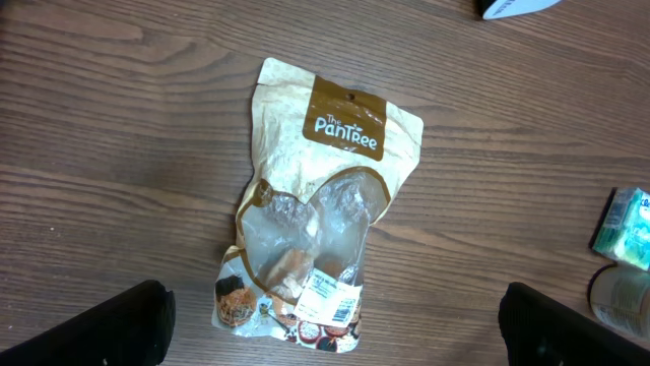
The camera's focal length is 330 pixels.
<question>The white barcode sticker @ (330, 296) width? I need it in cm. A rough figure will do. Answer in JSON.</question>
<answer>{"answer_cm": 5}</answer>
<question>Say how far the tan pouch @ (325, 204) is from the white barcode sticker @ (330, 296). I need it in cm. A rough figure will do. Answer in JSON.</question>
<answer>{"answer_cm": 7}</answer>
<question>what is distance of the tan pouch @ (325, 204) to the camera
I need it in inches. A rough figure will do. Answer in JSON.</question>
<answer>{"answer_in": 10}</answer>
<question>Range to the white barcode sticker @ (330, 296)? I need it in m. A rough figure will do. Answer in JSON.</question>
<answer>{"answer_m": 0.27}</answer>
